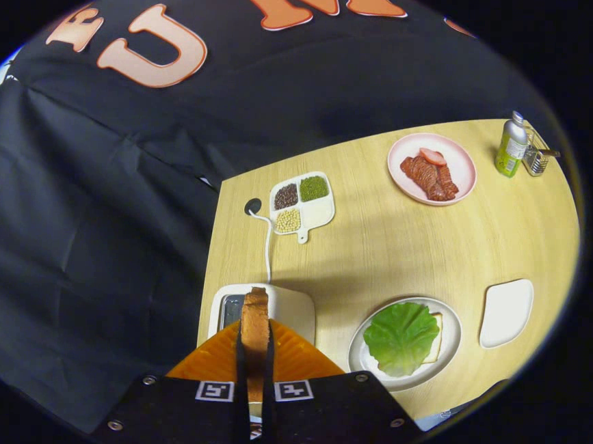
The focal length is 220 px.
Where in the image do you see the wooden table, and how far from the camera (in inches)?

<400, 250>, 15.4 inches

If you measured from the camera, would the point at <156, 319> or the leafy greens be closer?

the leafy greens

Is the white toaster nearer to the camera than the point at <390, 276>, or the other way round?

the white toaster

